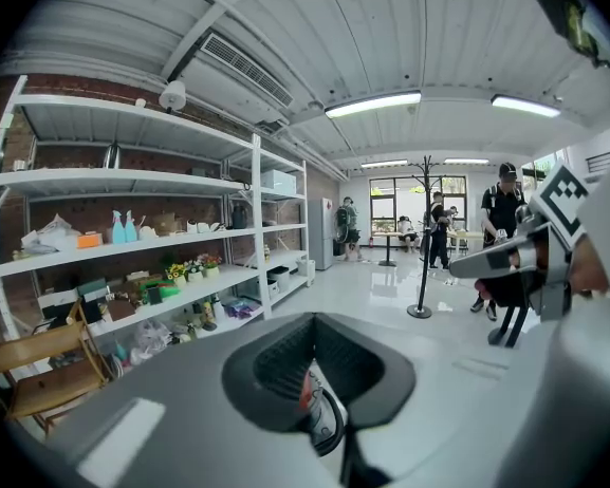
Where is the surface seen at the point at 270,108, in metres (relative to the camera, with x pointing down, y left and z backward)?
(-1.654, 0.442, -1.598)

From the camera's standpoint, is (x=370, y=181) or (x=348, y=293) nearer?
(x=348, y=293)

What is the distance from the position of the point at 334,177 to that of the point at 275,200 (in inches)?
130.03

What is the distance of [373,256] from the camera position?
13.704ft

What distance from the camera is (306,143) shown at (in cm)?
263.2

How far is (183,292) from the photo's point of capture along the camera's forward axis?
3.292 feet

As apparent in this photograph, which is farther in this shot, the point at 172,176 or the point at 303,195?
the point at 303,195

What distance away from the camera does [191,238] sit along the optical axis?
0.968 m

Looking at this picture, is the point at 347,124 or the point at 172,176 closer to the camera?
the point at 172,176

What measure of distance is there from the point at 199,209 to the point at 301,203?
6.806 feet

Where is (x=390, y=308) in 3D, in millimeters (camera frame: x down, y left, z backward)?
(761, -988, -1649)

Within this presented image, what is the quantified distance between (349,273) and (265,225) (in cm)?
198.0

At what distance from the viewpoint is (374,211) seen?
5.362 m

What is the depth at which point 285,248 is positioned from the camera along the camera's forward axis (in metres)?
2.604

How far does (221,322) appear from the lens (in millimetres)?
1298

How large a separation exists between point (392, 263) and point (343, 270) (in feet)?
3.950

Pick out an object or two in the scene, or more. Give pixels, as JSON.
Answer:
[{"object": "vacuum cleaner", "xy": [322, 421]}]

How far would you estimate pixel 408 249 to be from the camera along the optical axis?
14.306 feet
